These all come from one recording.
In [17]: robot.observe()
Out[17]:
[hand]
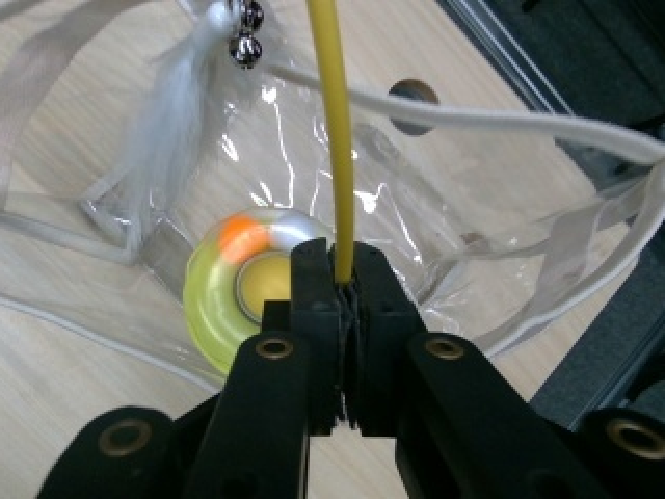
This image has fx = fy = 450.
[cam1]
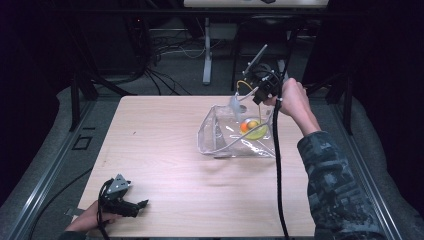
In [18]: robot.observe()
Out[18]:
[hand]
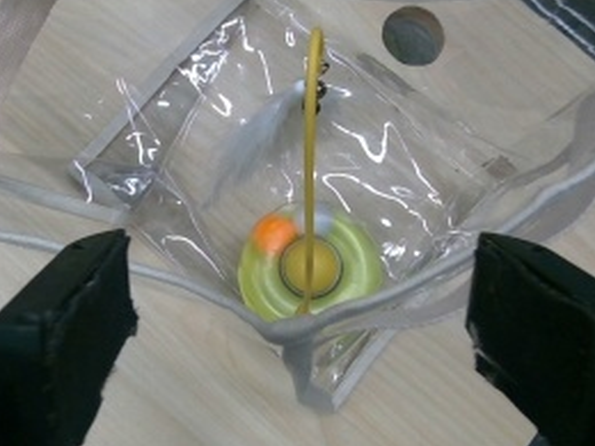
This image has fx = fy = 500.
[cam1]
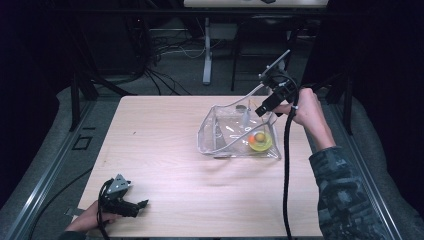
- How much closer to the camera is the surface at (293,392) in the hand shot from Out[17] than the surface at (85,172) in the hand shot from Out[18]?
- 274 mm
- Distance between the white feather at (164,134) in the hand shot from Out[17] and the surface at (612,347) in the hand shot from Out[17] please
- 1216 mm
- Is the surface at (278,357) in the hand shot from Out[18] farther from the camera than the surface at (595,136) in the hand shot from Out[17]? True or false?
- true
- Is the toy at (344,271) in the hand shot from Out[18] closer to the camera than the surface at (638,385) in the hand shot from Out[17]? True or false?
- true
